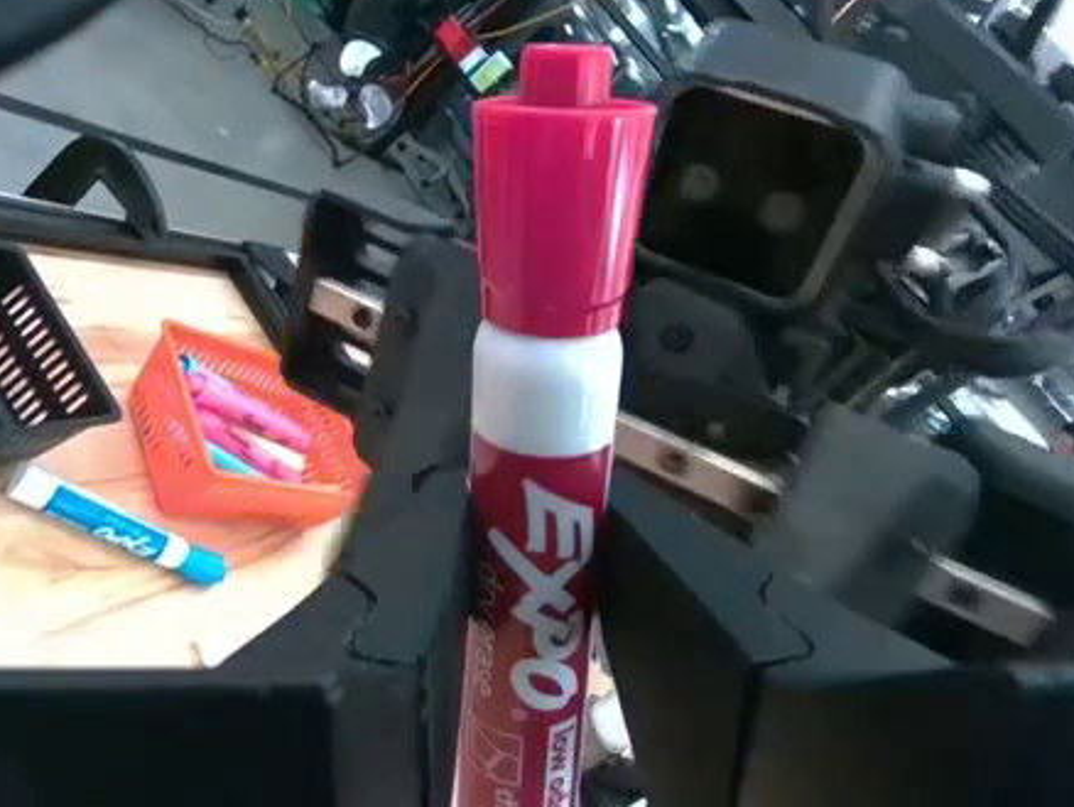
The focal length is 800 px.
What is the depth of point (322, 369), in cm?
21.5
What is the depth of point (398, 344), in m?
0.176
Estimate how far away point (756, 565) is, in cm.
7.6
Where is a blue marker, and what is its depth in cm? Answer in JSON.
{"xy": [35, 489], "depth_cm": 37.3}
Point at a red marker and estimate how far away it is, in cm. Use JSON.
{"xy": [565, 136], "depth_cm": 7.3}
